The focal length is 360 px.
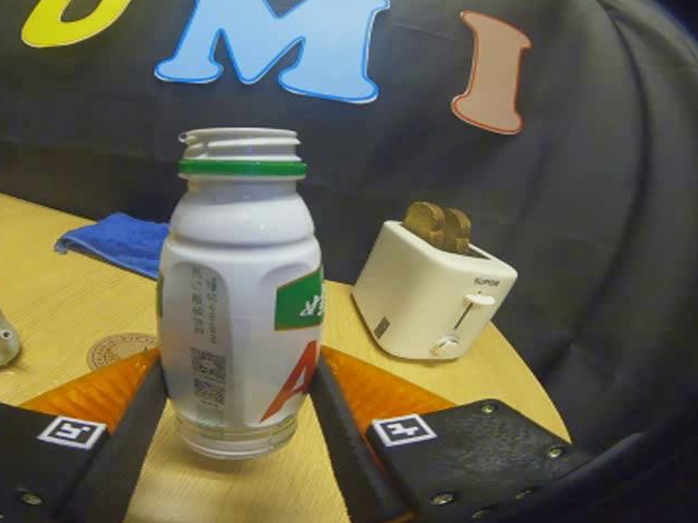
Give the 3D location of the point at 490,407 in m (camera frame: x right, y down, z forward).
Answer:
(0.045, 0.047, 0.093)

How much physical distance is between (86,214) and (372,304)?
1.820ft

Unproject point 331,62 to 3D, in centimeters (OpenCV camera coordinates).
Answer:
(-0.2, -35.0, 49.5)

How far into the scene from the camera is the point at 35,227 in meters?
0.43

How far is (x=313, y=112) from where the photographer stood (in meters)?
0.52

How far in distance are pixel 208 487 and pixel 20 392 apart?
0.15 m

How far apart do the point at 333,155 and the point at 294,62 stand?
18.3 centimetres

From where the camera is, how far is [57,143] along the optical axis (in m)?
0.49

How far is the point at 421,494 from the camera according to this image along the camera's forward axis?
2.29 inches

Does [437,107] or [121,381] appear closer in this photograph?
[121,381]

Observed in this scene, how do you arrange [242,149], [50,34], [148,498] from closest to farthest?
1. [242,149]
2. [148,498]
3. [50,34]

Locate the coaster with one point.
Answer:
[118, 352]

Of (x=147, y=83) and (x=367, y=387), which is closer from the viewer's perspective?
(x=367, y=387)

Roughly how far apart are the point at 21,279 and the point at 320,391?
1.252 ft

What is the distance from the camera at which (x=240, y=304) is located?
0.10m

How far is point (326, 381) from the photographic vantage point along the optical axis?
11.9 cm

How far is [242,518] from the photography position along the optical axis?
0.15 m

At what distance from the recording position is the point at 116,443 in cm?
6.5
